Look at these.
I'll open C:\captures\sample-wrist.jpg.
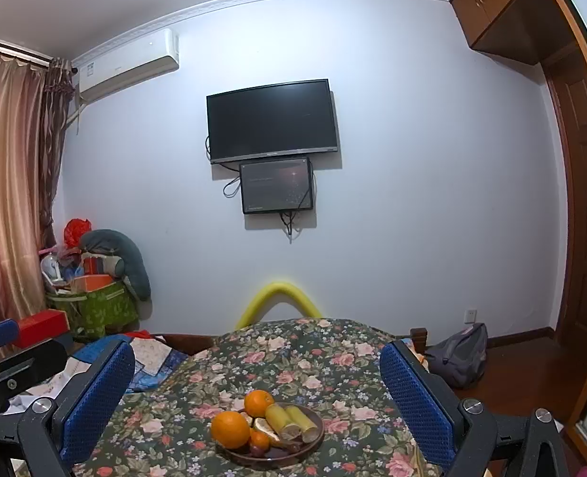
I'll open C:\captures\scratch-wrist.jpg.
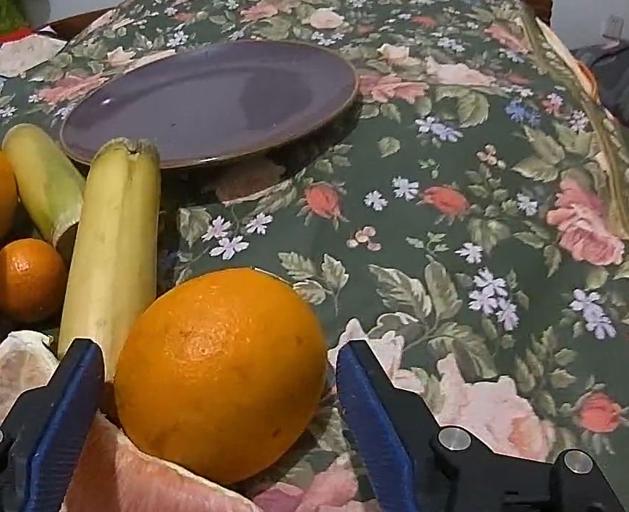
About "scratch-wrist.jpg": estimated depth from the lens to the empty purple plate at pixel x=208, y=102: 0.29 m
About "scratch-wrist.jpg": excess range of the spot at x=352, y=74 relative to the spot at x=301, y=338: 0.15 m
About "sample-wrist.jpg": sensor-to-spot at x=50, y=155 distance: 1.59 m
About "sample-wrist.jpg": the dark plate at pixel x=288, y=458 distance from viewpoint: 0.38 m
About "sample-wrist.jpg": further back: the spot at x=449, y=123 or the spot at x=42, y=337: The spot at x=449, y=123
